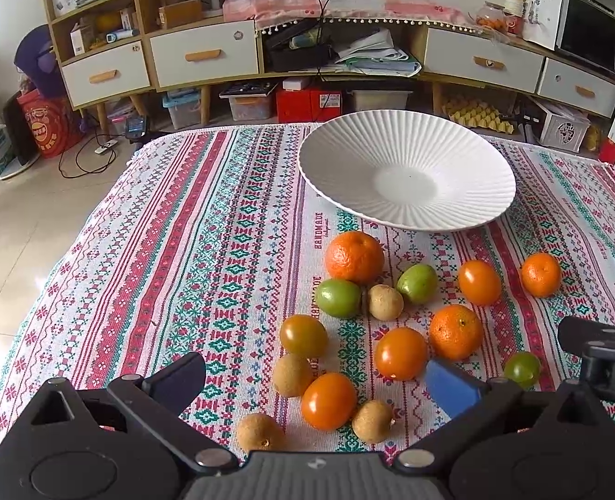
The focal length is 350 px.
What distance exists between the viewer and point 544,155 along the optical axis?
40.8 centimetres

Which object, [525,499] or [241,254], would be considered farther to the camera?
[241,254]

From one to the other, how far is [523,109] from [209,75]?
3.902 feet

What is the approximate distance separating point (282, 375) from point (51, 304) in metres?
0.239

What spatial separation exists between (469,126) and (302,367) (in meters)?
1.284

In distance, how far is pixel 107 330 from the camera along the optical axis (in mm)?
237

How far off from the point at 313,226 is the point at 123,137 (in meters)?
1.249

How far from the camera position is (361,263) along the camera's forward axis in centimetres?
23.7

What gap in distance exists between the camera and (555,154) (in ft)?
1.348

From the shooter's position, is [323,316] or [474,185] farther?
[474,185]

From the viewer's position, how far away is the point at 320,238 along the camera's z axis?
29.7 cm

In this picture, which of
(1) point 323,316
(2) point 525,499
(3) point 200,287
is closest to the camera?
(2) point 525,499

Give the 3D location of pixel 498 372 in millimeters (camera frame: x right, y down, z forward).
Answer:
(135, 84, 205)

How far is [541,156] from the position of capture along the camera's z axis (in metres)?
0.407

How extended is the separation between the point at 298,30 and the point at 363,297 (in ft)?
3.229

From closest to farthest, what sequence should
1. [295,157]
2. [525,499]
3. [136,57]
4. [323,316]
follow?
[525,499] → [323,316] → [295,157] → [136,57]

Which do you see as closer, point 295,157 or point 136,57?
point 295,157

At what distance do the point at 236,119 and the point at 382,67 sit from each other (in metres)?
0.554

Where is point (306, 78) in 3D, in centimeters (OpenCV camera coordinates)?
(-0.7, -58.8, 107.9)

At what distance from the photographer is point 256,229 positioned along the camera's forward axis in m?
0.308

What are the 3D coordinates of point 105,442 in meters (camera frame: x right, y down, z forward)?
(-0.043, 0.039, 0.055)

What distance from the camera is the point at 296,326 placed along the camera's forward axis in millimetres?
213

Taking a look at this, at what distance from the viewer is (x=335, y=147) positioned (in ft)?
1.146
